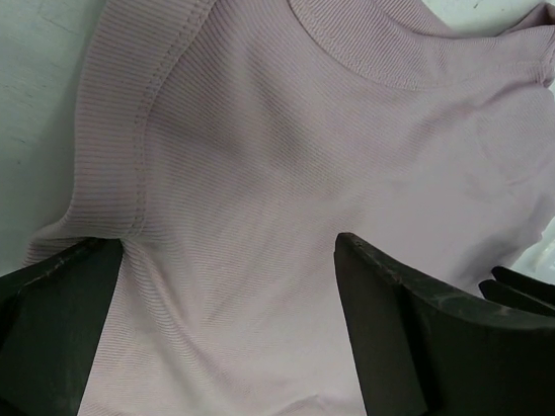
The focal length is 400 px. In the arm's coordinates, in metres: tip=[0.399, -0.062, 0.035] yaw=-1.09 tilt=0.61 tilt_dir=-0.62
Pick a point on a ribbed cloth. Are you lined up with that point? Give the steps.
Ribbed cloth: pixel (279, 101)
Where the gripper would land, going straight down: (199, 211)
Error right in the image ~ 0.036 m
Error up in the image ~ 0.041 m
Image right, in the arm's axes = (cos(yaw), sin(yaw)) = (cos(-1.09), sin(-1.09)) = (0.462, -0.887)
Image up, in the arm's axes = (-sin(yaw), cos(yaw)) = (0.887, 0.462)
Move = error right * image right + error up * image up = 0.036 * (0.462, -0.887) + 0.041 * (0.887, 0.462) = (0.053, -0.013) m
New position = tip + move = (0.399, -0.062) + (0.053, -0.013) = (0.452, -0.075) m
Distance to move = sqrt(0.053**2 + (-0.013)**2) = 0.055 m
Lined up (within 0.02 m)? 0.055 >= 0.02, so no
